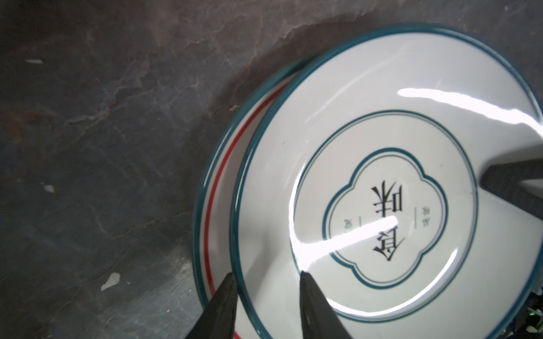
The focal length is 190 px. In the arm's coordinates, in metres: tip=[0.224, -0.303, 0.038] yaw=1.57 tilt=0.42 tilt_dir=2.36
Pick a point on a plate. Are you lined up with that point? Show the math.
Plate: at (361, 205)
Going straight down, the gripper lands at: (260, 264)
Offset right in the picture ≈ 0.069 m
Offset up in the picture ≈ 0.025 m
Picture right, in the arm's axes = (cos(yaw), sin(yaw)) = (cos(1.57), sin(1.57)) = (0.001, 1.000)
Picture up, in the arm's axes = (-sin(yaw), cos(yaw)) = (-1.000, 0.001)
Move = offset right × picture right + offset up × picture up = 0.069 × (0.001, 1.000) + 0.025 × (-1.000, 0.001) = (-0.025, 0.069) m
New position = tip + move = (0.224, -0.303) + (-0.025, 0.069) = (0.199, -0.234) m
Length of the move = √((-0.025)² + 0.069²) = 0.073 m
Lined up (within 0.02 m)? 0.073 ≥ 0.02, so no
